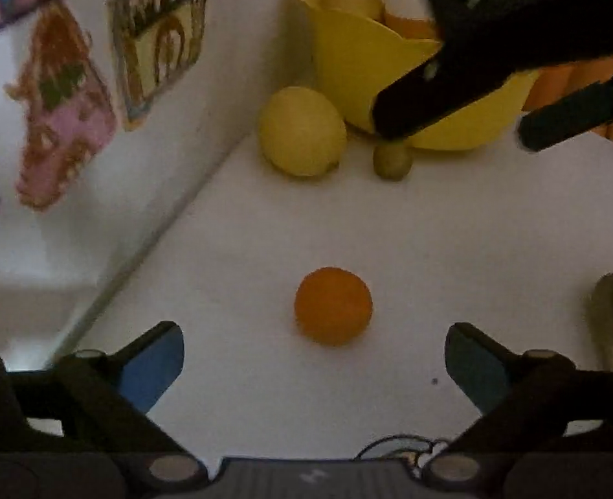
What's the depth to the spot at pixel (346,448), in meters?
0.169 meters
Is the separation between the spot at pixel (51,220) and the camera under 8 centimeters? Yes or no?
no
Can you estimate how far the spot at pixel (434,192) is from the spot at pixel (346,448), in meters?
0.195 meters
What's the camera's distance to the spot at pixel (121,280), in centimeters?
21.1 centimeters
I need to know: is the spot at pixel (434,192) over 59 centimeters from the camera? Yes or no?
no
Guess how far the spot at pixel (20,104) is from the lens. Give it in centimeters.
11.0 centimeters
